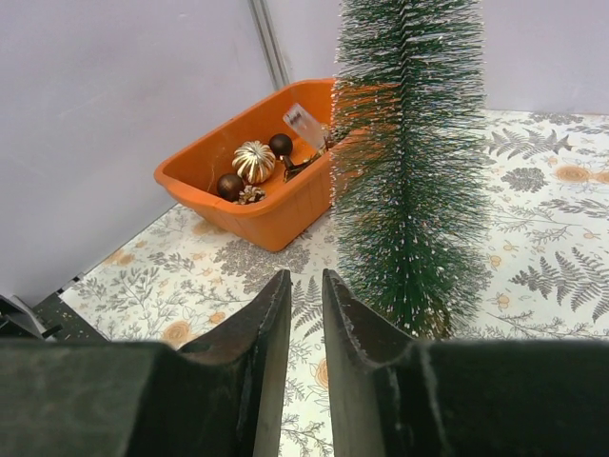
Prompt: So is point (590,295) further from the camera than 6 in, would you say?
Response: yep

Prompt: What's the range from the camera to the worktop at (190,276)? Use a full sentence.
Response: From the look of it, the worktop at (190,276) is 21.5 in from the camera.

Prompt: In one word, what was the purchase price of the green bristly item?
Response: Unknown

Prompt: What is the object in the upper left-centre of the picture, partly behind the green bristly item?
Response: It is an orange plastic bin holding small decorations.

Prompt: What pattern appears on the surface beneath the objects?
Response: Fern fronds and foliage on white

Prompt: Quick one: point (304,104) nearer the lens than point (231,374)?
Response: nope

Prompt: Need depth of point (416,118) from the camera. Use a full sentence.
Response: The distance between the lens and point (416,118) is 10.3 in.

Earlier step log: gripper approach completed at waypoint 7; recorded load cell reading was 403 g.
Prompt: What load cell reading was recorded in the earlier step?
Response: 403 g

